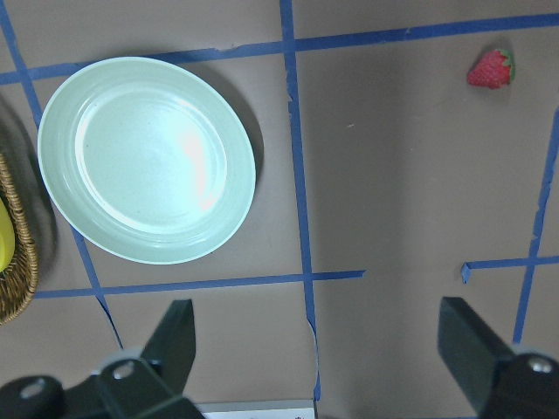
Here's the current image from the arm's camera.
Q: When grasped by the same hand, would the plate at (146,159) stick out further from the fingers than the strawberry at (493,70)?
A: Yes
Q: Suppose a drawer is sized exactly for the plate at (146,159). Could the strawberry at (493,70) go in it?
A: Yes
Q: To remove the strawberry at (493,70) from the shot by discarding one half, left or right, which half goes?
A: Right
